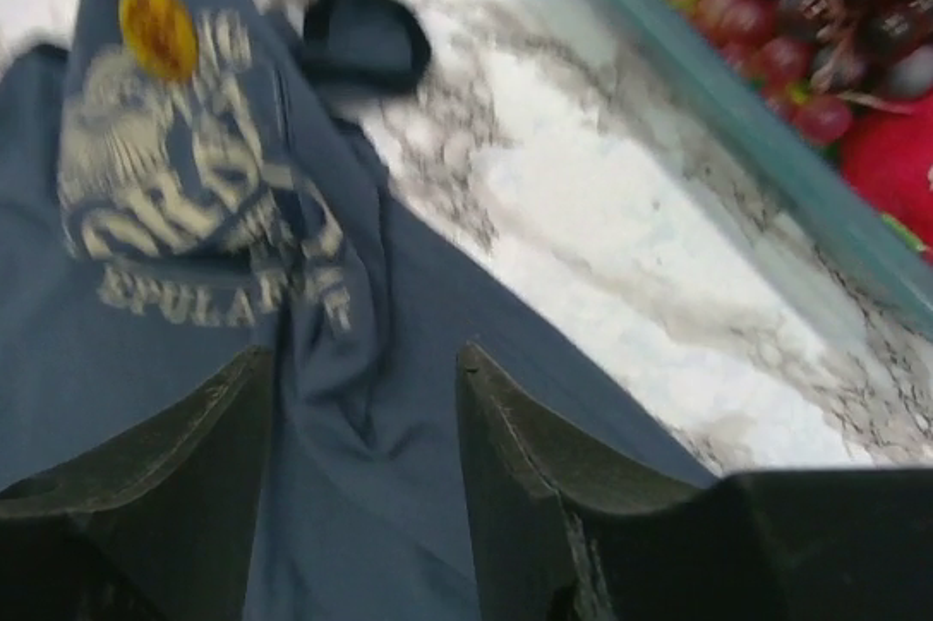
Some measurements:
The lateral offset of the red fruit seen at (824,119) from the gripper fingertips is 17.2 cm right.
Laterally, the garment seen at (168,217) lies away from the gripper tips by 9.5 cm left.
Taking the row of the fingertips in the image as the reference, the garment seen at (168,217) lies above it.
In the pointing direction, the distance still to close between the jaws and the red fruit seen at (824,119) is 12.5 cm.
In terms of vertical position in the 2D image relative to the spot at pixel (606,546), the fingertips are further up.
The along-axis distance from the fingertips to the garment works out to 14.1 cm.
